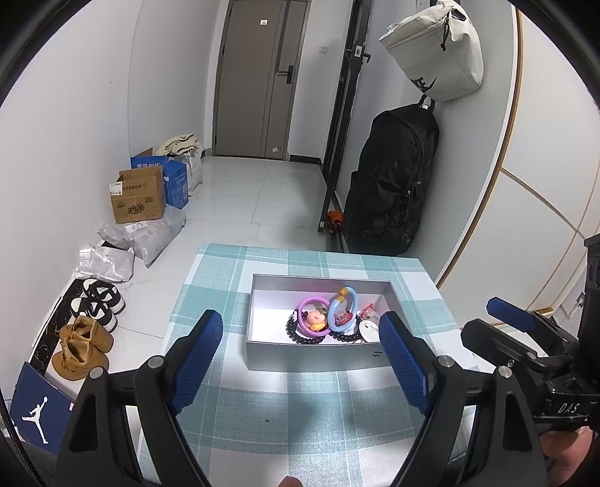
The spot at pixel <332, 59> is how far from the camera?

171.2cm

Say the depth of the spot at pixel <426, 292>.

37.7cm

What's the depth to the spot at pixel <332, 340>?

28.2cm

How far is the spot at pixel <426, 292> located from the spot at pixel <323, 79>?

239.4cm

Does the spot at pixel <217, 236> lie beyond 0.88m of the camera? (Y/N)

Y

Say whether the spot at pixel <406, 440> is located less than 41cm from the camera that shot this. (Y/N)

Y

